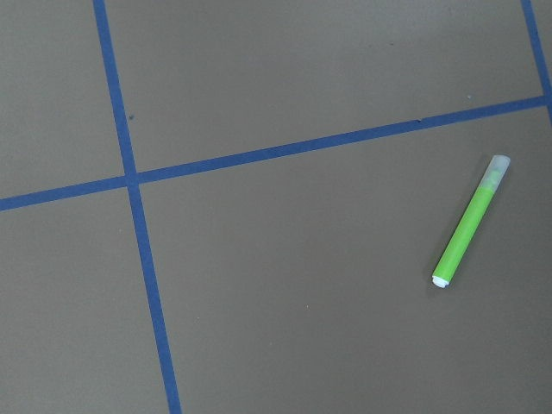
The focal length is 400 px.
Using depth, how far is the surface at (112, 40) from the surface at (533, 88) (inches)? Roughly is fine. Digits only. 16
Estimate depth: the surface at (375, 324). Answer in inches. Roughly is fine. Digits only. 14
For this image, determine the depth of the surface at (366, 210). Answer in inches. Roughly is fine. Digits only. 15
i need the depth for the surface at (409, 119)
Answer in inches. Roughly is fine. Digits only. 15
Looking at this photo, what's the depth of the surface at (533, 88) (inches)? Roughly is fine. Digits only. 15
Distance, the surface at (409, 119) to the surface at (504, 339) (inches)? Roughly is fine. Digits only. 9
